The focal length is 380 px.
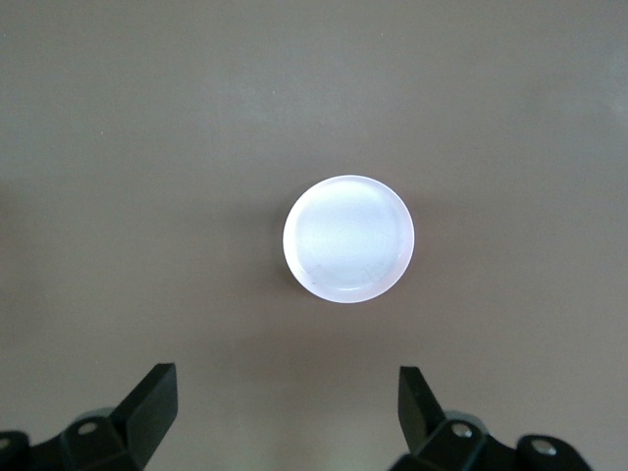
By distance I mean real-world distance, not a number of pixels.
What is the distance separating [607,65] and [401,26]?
0.286m

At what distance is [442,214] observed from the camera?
21.64 inches

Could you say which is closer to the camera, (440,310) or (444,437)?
(444,437)

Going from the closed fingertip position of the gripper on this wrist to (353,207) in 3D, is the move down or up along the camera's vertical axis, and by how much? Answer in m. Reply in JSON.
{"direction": "up", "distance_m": 0.102}

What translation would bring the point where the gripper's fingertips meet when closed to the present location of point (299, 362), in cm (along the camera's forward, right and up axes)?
(43.2, -1.5, -13.7)

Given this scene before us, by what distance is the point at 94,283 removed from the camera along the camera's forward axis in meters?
0.561

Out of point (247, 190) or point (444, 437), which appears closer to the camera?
point (444, 437)

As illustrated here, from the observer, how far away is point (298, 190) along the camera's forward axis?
538mm

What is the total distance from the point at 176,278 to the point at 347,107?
348 mm

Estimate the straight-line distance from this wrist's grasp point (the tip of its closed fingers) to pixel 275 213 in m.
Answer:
0.395

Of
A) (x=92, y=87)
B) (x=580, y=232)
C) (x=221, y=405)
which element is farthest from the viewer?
(x=221, y=405)

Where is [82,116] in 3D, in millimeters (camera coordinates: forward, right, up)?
(510, -317, 164)

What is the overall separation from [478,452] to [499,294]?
538mm

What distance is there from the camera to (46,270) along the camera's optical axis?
1.823 ft

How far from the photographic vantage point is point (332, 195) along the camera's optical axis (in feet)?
1.762

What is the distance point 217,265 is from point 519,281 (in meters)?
0.456

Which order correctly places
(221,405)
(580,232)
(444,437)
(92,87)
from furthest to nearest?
(221,405) → (580,232) → (92,87) → (444,437)

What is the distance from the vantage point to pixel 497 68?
508 millimetres

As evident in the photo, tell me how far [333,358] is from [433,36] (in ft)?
1.585

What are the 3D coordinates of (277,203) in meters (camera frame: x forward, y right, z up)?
(0.541, -0.056, 0.048)

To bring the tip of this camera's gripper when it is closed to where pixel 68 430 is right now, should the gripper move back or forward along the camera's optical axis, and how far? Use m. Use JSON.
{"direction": "back", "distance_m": 0.060}

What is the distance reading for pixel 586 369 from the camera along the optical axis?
0.608 meters

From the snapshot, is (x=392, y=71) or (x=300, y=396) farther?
(x=300, y=396)

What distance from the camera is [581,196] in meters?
0.548

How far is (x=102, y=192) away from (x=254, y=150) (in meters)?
0.224

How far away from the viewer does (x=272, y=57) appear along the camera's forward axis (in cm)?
49.9

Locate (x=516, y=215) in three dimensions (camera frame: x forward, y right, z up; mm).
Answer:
(552, 293, 32)
